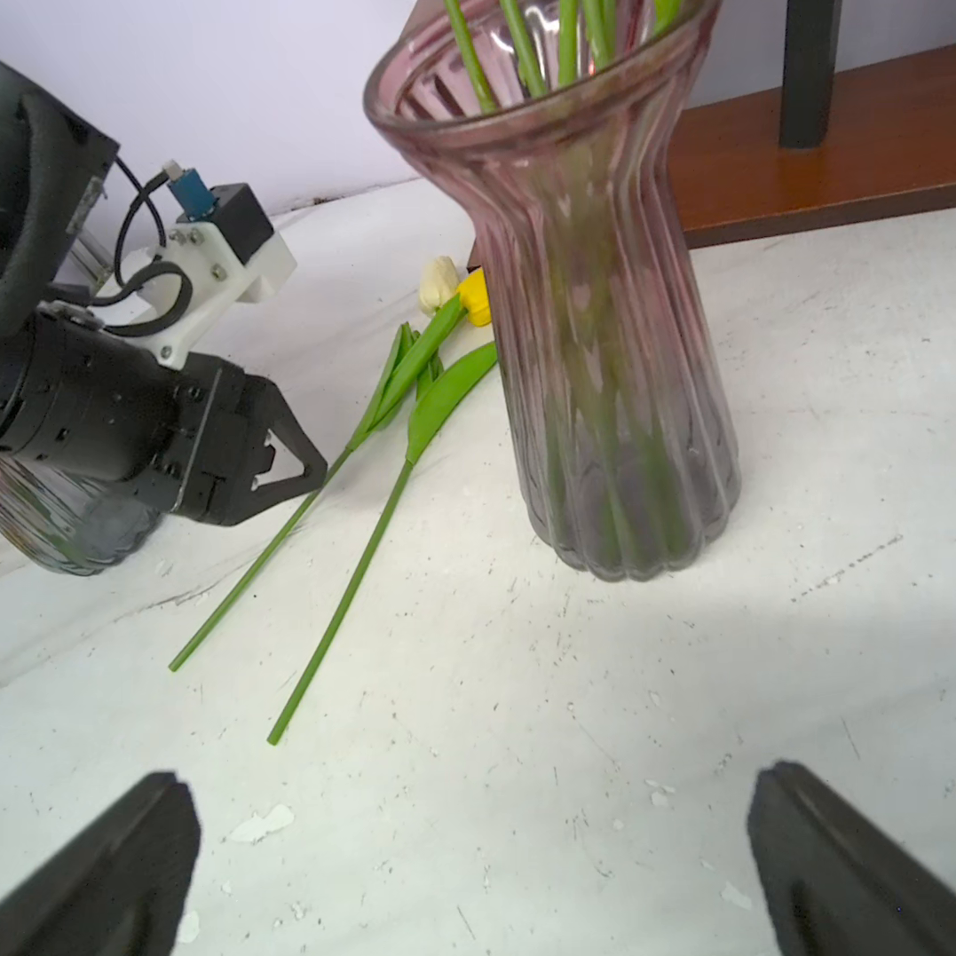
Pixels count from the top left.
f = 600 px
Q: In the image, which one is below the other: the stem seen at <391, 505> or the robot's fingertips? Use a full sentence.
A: In the image, the robot's fingertips are below the stem seen at <391, 505>.
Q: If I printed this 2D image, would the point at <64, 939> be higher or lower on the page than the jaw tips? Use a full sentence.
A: The point at <64, 939> is lower in the 2D image.
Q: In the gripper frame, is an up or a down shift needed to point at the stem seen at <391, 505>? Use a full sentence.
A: To aim directly at the stem seen at <391, 505>, the end effector must shift, in its own frame, down.
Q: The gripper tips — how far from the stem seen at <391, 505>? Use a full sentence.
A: The gap from the gripper tips to the stem seen at <391, 505> is around 0.274m.
